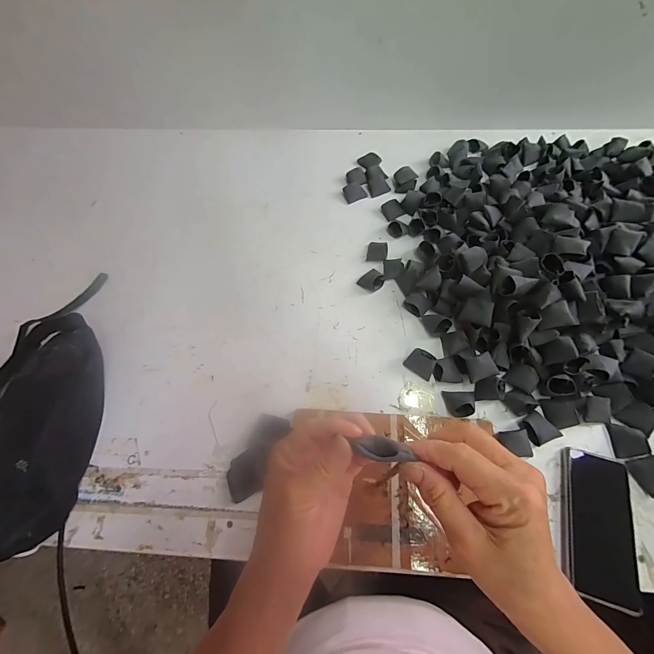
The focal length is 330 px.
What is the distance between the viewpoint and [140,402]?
50.2 centimetres

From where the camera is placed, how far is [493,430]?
0.455 meters

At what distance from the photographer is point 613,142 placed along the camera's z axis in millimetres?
699

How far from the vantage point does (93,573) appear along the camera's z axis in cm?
106.3

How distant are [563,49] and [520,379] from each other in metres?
0.799

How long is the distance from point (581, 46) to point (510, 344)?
2.470ft

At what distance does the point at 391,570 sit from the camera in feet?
1.268

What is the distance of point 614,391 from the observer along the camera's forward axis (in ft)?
1.532

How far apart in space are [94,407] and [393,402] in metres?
0.435

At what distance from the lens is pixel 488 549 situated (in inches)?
7.29

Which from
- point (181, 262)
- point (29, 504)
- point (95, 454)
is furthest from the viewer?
point (181, 262)

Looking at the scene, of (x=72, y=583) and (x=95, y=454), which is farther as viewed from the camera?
(x=72, y=583)

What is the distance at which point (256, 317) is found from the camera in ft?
1.863

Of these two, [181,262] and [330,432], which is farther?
[181,262]

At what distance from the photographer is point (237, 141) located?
31.95 inches

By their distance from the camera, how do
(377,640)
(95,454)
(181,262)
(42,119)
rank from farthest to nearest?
(42,119) > (181,262) > (95,454) > (377,640)

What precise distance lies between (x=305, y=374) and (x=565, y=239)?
0.444m

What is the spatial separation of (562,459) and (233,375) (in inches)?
18.81

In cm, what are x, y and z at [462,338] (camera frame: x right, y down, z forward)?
(20.7, 1.7, 50.2)

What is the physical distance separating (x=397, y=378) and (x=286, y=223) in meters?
0.393

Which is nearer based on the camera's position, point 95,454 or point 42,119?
point 95,454

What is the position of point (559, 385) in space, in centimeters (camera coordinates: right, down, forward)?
(31.7, 8.0, 45.1)

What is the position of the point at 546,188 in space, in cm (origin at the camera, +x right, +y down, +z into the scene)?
(42.1, -26.5, 63.3)
